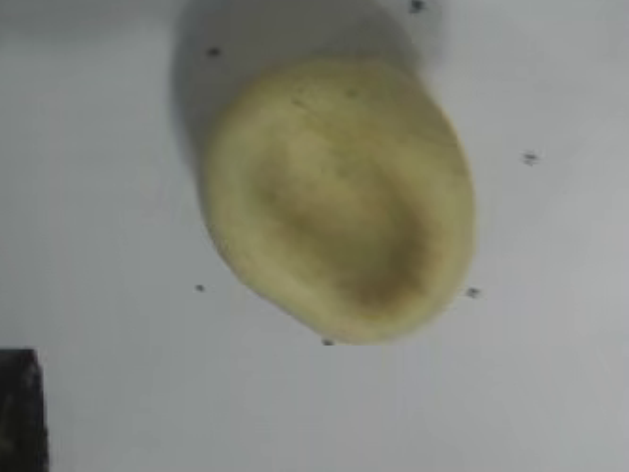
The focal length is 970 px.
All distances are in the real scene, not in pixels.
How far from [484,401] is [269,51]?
9.6 centimetres

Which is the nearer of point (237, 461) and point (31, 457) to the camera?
point (31, 457)

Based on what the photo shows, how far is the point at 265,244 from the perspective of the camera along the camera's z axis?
18.7 centimetres

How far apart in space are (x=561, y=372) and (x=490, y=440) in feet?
0.079

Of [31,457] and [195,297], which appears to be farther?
[195,297]

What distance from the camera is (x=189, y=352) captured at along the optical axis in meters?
0.232

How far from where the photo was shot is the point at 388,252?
0.628ft

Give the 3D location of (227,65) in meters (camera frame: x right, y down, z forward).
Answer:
(-0.019, -0.038, 0.214)

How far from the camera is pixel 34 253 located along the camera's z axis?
8.99 inches

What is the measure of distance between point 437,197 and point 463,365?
61mm

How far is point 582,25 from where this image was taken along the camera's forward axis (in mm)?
207

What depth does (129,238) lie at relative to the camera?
226mm

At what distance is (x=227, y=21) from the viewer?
212 mm

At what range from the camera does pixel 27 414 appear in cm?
11.9

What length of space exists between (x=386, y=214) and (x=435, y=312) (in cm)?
2.2

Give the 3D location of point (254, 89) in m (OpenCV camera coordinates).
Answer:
(-0.012, -0.028, 0.185)

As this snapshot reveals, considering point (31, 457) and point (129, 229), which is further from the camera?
point (129, 229)

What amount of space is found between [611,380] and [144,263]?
11.3 cm

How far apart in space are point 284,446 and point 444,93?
0.093 metres

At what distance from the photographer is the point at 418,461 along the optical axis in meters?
0.236

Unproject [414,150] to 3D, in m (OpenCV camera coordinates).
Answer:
(0.019, -0.016, 0.181)
